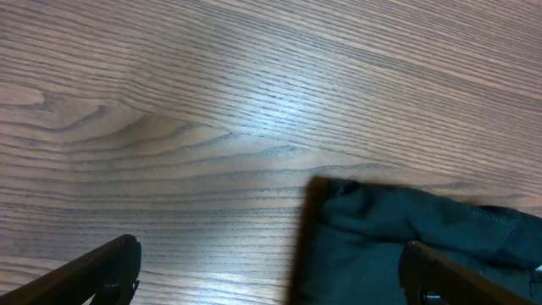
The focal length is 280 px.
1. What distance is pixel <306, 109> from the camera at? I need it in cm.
~22.8 cm
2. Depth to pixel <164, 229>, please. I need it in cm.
~21.9 cm
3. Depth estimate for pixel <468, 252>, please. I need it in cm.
~24.7 cm
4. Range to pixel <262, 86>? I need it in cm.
~21.8 cm
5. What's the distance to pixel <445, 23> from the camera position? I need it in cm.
~24.1 cm
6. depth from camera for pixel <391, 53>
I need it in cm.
~23.5 cm
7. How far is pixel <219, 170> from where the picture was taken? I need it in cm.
~22.1 cm
